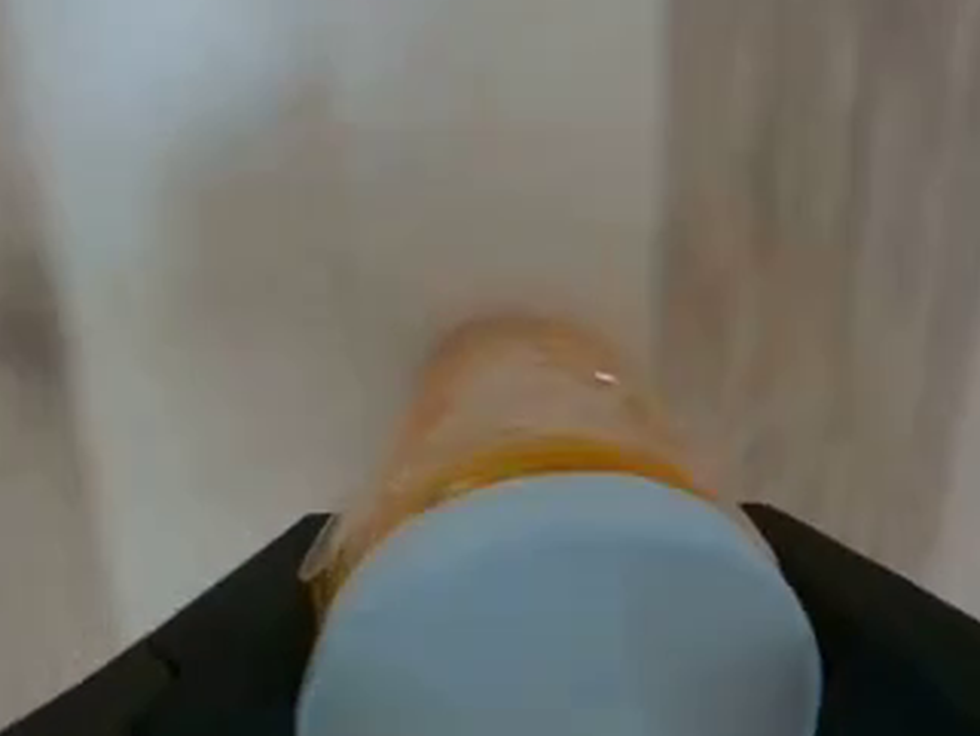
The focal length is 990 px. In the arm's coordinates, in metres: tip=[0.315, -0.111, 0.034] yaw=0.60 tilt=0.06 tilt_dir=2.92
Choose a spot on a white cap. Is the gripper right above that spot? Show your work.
White cap: pixel (361, 630)
Spot straight below the gripper: (525, 561)
Error right in the picture ~ -0.014 m
Error up in the picture ~ 0.011 m, ignoring height (the point only appears below the landing spot because of the viewpoint)
Picture right, in the arm's axes = (cos(yaw), sin(yaw)) = (cos(0.60), sin(0.60)) = (0.825, 0.565)
Picture up, in the arm's axes = (-sin(yaw), cos(yaw)) = (-0.565, 0.825)
Move = error right * picture right + error up * picture up = -0.014 * (0.825, 0.565) + 0.011 * (-0.565, 0.825) = (-0.018, 0.001) m
Target = tip + move = (0.315, -0.111) + (-0.018, 0.001) = (0.297, -0.110) m
Length of the move = sqrt((-0.018)**2 + 0.001**2) = 0.018 m
Lined up (within 0.02 m)? 0.018 < 0.02, so yes
